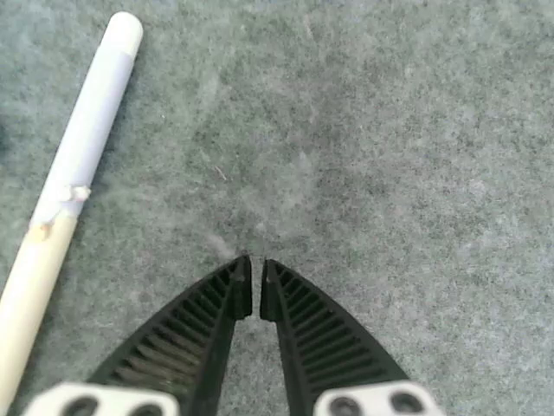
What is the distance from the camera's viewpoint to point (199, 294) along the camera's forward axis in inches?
4.25

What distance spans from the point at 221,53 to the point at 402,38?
83 millimetres

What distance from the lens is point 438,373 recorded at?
6.39 inches

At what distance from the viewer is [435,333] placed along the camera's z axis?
0.164 metres

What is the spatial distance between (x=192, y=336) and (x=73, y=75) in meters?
0.102

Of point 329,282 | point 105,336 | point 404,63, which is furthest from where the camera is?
point 404,63

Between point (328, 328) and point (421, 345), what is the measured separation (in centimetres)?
8.2

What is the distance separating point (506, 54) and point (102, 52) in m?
0.183

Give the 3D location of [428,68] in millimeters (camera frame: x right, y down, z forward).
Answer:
(65, -64, 179)

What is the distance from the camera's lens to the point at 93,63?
0.131m

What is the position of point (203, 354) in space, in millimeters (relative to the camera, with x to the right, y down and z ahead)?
(-18, 33, 87)

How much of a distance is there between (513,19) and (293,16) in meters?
0.119

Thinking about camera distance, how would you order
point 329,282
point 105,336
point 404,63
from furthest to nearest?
point 404,63 → point 329,282 → point 105,336

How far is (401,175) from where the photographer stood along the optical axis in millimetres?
168

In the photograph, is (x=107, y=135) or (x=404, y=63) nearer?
(x=107, y=135)

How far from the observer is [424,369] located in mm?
161

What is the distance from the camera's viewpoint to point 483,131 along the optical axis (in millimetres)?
184

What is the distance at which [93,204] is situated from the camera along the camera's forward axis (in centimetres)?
13.2

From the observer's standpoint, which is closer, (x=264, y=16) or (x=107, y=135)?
(x=107, y=135)

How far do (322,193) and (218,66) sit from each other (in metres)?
0.063

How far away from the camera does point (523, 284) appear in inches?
7.09

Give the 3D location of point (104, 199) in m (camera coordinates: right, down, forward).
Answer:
(-0.061, -0.003, 0.133)

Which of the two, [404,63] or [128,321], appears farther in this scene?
[404,63]
